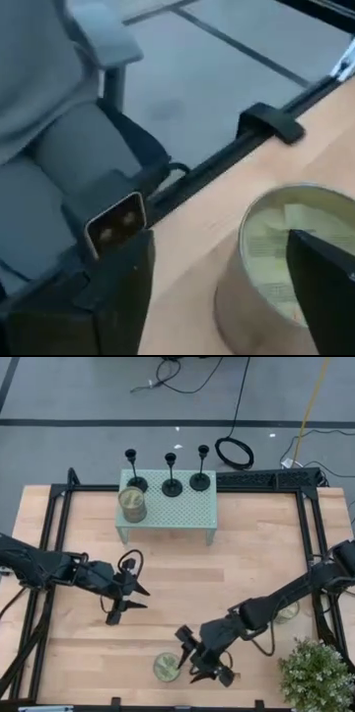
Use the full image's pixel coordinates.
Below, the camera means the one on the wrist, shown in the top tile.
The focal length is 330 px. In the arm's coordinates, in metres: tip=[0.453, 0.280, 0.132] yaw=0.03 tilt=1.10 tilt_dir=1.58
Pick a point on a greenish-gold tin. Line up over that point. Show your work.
Greenish-gold tin: pixel (269, 268)
Where the gripper would land: (196, 352)
Error right in the picture ≈ 0.027 m
Error up in the picture ≈ 0.011 m
Picture right, in the arm's axes = (cos(yaw), sin(yaw)) = (cos(0.03), sin(0.03)) = (1.000, 0.030)
Picture up, in the arm's axes = (-sin(yaw), cos(yaw)) = (-0.030, 1.000)
Move = error right × picture right + error up × picture up = 0.027 × (1.000, 0.030) + 0.011 × (-0.030, 1.000) = (0.027, 0.012) m
Target = tip + move = (0.453, 0.280) + (0.027, 0.012) = (0.480, 0.292) m
Length of the move = √(0.027² + 0.012²) = 0.030 m
Lined up before the move (within 0.02 m)? 0.030 ≥ 0.02, so no
